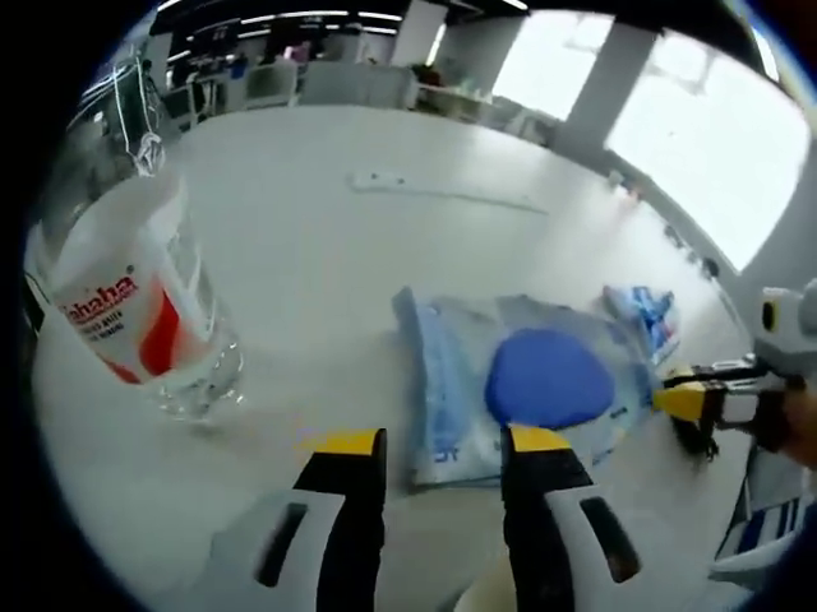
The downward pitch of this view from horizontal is 49 degrees.
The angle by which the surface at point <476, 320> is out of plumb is 84 degrees.
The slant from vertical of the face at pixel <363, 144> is 90 degrees.
